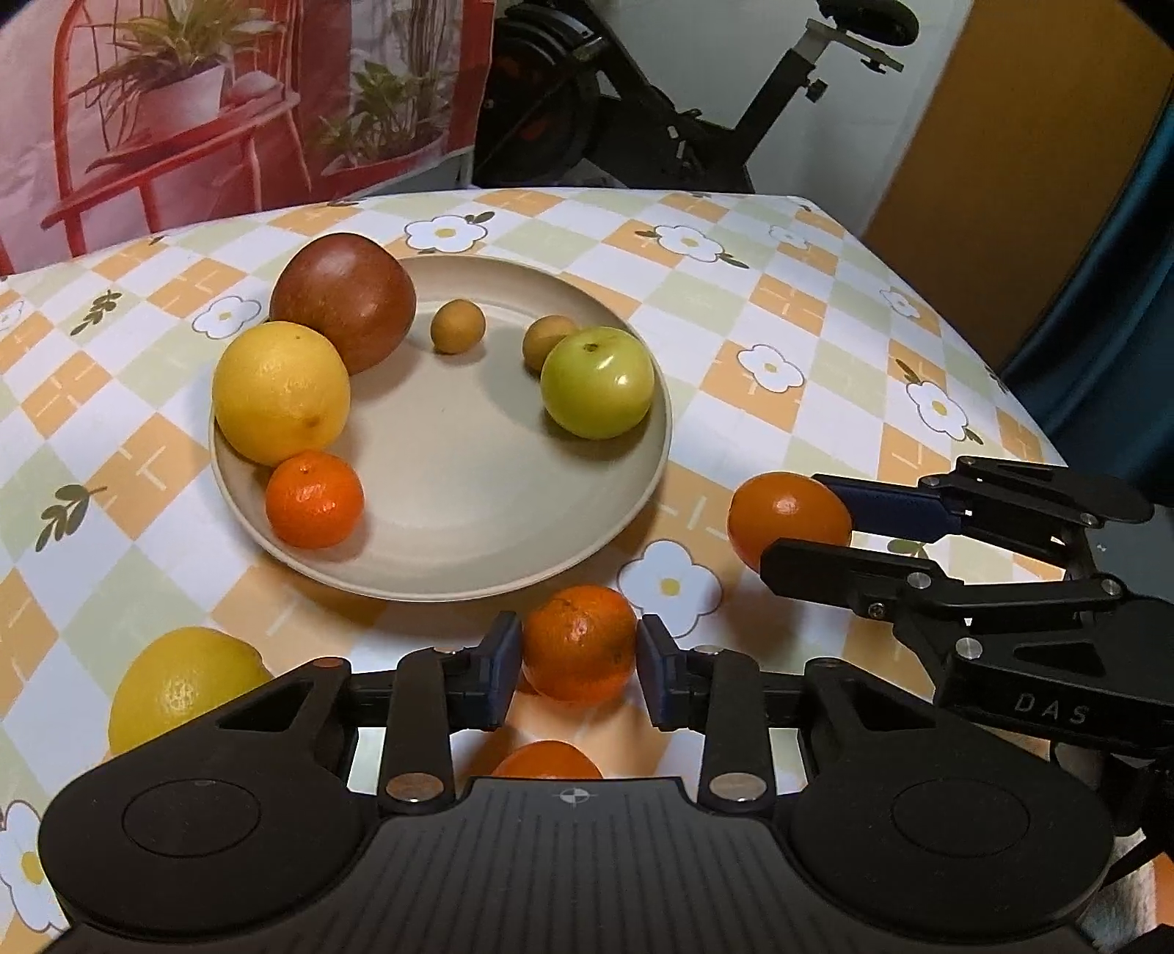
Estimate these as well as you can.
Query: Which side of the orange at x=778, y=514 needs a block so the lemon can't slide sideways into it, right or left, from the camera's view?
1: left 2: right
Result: 1
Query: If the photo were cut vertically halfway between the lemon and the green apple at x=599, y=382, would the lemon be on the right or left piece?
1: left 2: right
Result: 1
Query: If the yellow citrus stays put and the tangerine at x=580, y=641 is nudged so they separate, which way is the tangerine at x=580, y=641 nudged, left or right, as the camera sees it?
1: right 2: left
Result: 1
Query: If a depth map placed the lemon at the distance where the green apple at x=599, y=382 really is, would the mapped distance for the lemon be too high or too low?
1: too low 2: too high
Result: 2
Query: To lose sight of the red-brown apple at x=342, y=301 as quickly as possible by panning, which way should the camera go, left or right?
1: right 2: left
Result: 1
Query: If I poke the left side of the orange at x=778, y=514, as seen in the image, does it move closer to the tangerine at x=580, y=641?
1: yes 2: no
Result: 2
